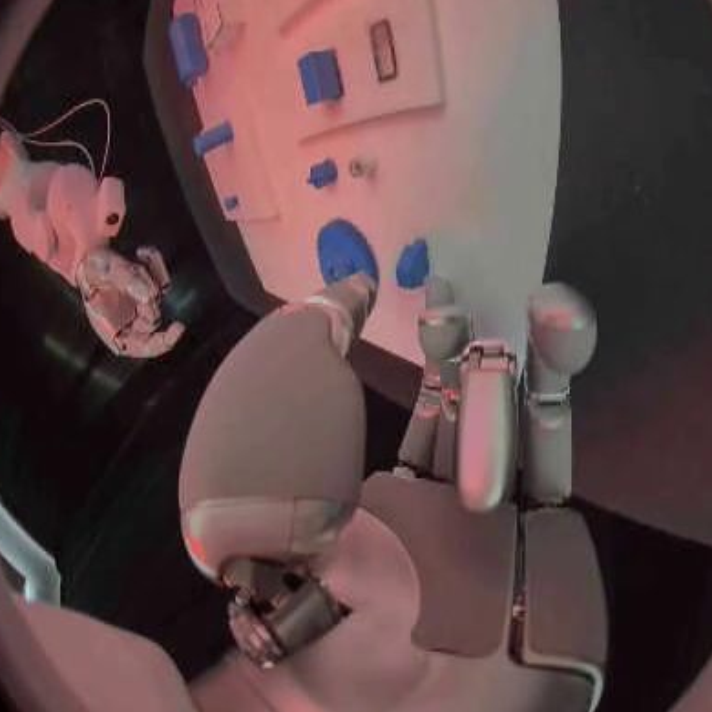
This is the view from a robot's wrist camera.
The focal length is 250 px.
> What's the camera's distance to the spot at pixel (517, 272)? Measure in millimeters.
112
> Which lies at the greater depth: the spot at pixel (229, 119) or the spot at pixel (501, 128)?
spot at pixel (229, 119)
> Need to know the nearer one: the spot at pixel (261, 199) or the spot at pixel (528, 241).
spot at pixel (528, 241)
> Tell me how far into the scene the spot at pixel (230, 156) sits, measured from the camera. Measure in millimeters.
217
